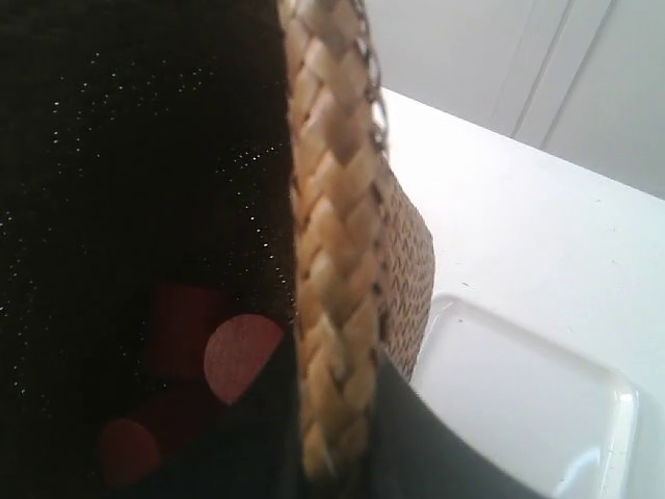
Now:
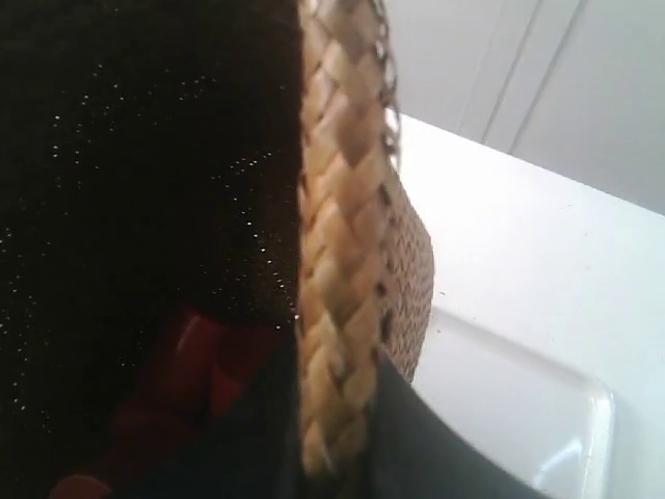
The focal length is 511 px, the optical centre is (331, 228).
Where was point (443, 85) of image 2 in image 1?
[472, 78]
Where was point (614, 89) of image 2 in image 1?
[649, 83]
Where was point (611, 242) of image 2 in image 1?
[642, 239]
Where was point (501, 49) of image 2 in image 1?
[532, 41]
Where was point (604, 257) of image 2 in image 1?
[633, 254]
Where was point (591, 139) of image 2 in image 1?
[624, 134]
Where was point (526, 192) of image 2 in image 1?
[555, 187]
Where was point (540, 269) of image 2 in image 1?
[567, 264]
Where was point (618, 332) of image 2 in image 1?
[645, 329]
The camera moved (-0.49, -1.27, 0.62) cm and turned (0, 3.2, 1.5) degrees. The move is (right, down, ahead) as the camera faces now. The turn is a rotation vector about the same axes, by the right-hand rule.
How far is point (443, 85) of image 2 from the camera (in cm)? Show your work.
In image 1: (472, 78)
Lens distortion: small
Corrected for the turn = (472, 78) rotated by (0, -3.2, -1.5) degrees = (438, 77)
Shift in y = 77 - 85 = -8 px, too small to triangulate
Depth ~ 68.3 cm
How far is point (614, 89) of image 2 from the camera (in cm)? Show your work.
In image 1: (649, 83)
Lens distortion: small
Corrected for the turn = (649, 83) rotated by (0, -3.2, -1.5) degrees = (607, 80)
Shift in y = 80 - 89 = -9 px, too small to triangulate
Depth ~ 58.0 cm
